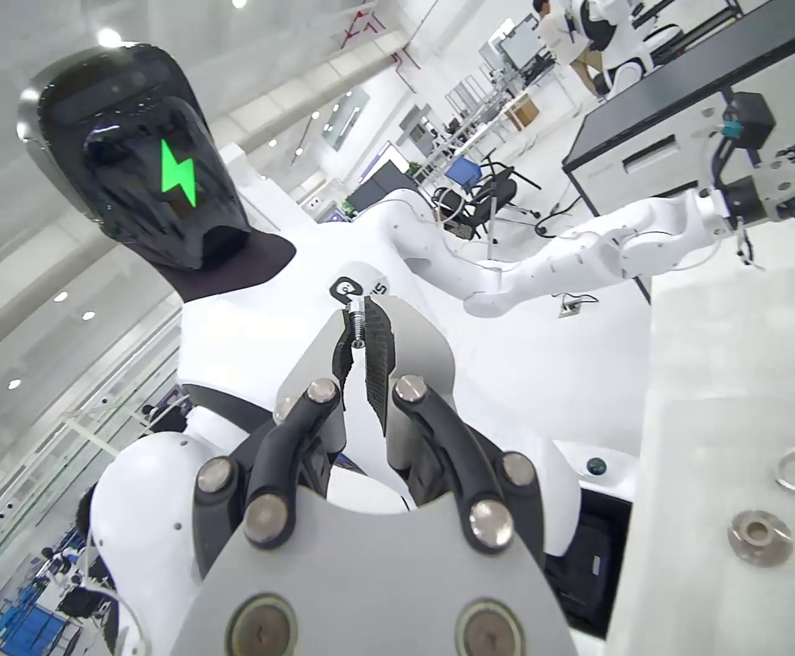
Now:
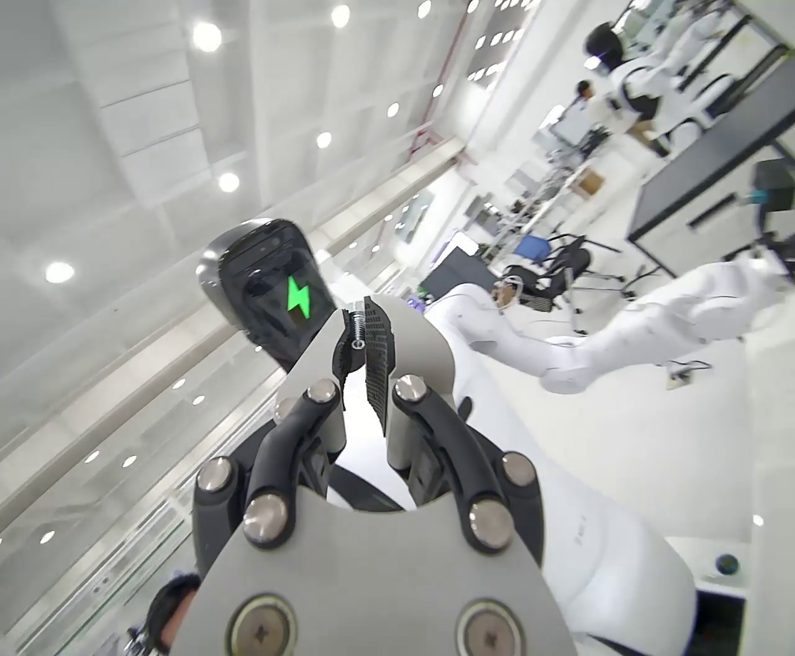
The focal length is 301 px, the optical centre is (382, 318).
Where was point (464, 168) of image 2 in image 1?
[404, 69]
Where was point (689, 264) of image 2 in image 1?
[614, 202]
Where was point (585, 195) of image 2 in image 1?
[519, 125]
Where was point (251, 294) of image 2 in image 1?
[104, 166]
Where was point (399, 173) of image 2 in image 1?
[332, 59]
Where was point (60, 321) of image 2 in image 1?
out of view
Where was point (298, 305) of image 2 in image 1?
[178, 186]
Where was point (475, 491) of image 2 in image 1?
on the gripper
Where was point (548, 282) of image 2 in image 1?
[472, 210]
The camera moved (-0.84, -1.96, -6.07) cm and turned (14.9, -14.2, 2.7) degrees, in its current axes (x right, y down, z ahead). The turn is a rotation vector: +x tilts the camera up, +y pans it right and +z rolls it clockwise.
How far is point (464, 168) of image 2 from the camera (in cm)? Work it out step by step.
Match in image 1: (404, 69)
Lens distortion: too large to triangulate
Depth ≈ 554.9 cm
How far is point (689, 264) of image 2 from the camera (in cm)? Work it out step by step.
Match in image 1: (614, 202)
Lens distortion: too large to triangulate
Depth ≈ 69.1 cm
